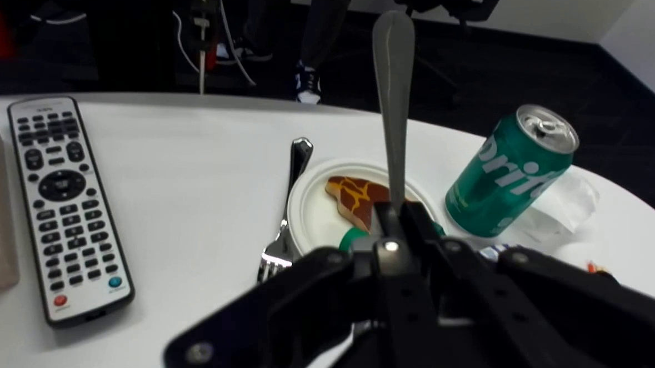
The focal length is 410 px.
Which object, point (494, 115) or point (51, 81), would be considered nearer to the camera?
point (51, 81)

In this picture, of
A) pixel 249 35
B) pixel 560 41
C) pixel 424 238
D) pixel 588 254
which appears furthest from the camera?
pixel 560 41

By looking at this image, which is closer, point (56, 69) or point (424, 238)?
point (424, 238)

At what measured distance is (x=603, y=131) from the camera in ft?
7.01

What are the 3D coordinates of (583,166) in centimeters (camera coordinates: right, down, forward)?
(117.5, -8.2, 189.0)

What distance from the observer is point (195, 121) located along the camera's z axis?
15.93 inches

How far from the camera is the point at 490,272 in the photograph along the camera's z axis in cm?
10.8

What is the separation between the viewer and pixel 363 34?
200.8 cm

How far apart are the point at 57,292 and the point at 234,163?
0.18 metres

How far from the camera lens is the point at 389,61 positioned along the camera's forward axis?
17.2cm

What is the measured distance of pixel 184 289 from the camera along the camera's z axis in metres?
0.30

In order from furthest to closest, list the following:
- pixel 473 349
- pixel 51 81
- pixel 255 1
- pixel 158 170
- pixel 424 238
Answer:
pixel 255 1, pixel 51 81, pixel 158 170, pixel 424 238, pixel 473 349

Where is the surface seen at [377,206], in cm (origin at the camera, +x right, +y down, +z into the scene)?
(2.0, 0.9, 16.5)

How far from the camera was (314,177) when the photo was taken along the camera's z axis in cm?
38.0

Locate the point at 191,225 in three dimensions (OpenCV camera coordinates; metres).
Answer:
(-0.110, 0.034, 0.331)

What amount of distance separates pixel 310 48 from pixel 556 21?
163.6 cm

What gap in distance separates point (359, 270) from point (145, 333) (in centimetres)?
21.0

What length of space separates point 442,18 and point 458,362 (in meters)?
2.44

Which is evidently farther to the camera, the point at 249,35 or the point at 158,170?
the point at 249,35

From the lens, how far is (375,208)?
0.17 metres

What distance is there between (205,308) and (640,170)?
92.19 inches

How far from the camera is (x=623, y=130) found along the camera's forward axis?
2.20 meters

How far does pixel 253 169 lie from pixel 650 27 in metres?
2.82
